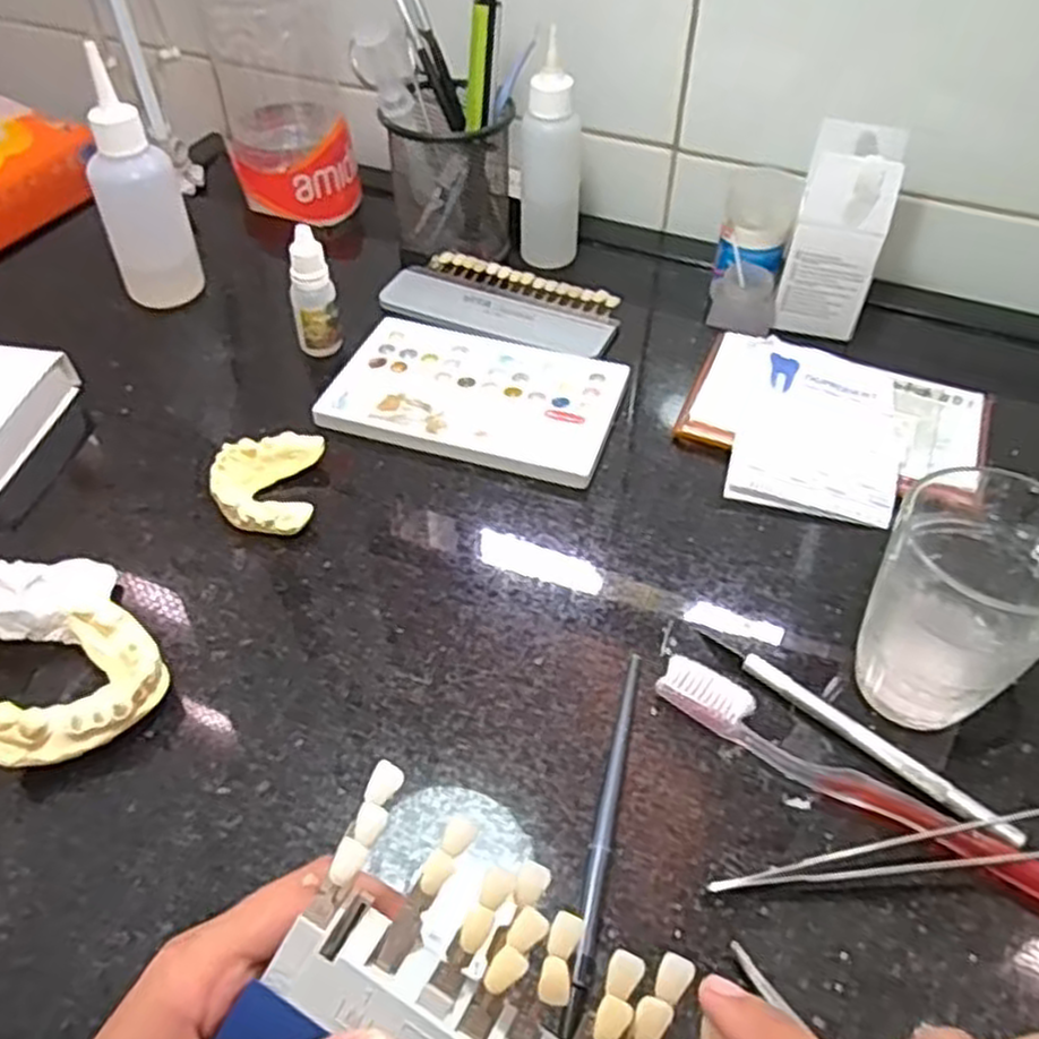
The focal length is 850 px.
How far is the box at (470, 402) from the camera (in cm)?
47.7
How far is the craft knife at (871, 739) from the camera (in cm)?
33.8
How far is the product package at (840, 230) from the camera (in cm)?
53.3
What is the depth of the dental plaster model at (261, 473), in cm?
42.2
